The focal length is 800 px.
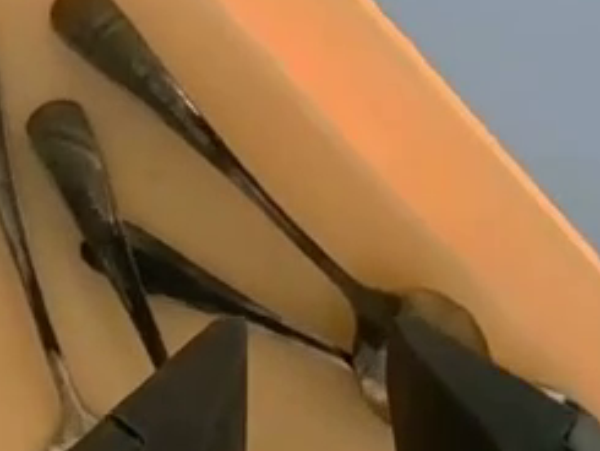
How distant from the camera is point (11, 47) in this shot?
0.21 metres

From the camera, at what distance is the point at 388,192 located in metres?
0.23

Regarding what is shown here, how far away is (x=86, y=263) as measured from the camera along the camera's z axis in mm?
214

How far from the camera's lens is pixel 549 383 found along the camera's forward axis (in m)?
0.24

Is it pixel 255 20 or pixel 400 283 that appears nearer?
pixel 255 20

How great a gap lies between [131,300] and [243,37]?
7.8 cm

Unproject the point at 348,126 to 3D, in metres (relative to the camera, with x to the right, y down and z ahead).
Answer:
(0.013, -0.027, 0.219)

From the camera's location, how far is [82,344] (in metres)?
0.21

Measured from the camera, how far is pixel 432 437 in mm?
89

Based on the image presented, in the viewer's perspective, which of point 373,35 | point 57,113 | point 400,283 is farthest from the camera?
point 400,283

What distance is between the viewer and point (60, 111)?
0.21 metres

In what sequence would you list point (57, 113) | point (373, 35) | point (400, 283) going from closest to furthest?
point (373, 35) < point (57, 113) < point (400, 283)

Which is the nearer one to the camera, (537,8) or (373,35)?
(373,35)

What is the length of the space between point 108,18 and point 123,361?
0.306ft

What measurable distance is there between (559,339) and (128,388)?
12.2 centimetres

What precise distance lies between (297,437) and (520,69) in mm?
130

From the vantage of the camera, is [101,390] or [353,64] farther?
[101,390]

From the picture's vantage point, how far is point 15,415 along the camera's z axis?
0.21m

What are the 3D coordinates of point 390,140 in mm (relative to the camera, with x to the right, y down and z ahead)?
(23, -22, 209)

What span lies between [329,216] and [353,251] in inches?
0.48

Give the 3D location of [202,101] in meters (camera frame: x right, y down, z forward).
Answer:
(-0.027, -0.034, 0.220)

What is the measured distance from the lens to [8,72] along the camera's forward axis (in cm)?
20.7

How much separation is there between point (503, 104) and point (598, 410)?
0.312ft
